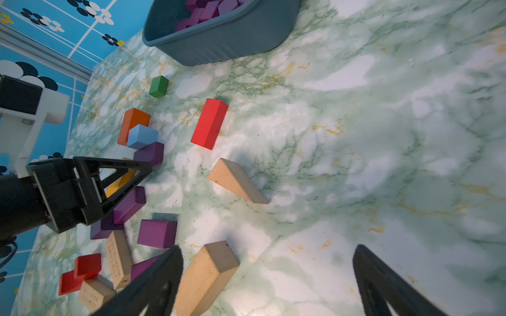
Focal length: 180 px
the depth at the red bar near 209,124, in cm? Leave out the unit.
22.1
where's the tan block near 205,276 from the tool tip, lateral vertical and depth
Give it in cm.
5.0 left, 6.7 down, 2.9 forward
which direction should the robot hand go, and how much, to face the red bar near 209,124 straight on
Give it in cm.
6.8 left, 2.1 up
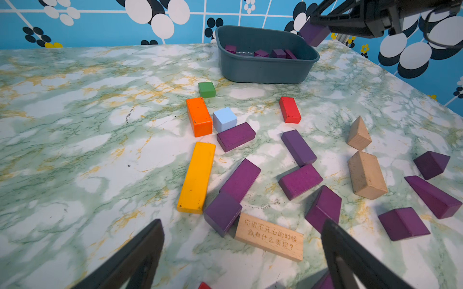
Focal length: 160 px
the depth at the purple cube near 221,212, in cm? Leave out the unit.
17.7
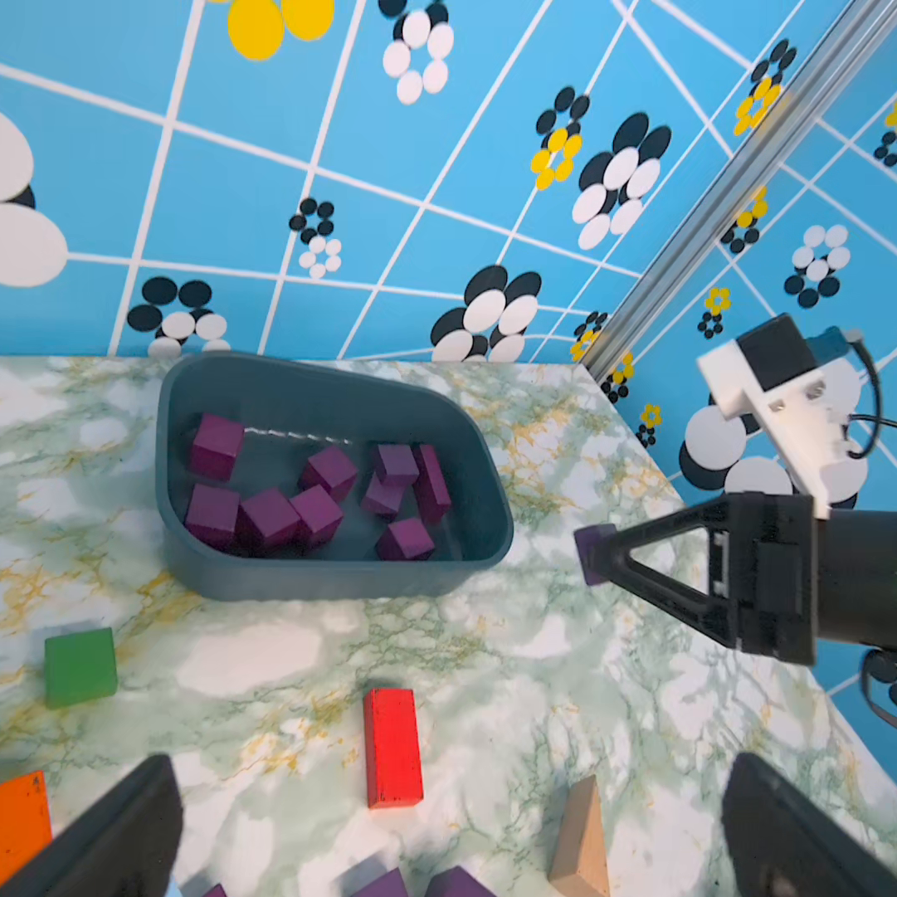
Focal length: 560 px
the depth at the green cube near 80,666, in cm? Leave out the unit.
28.4
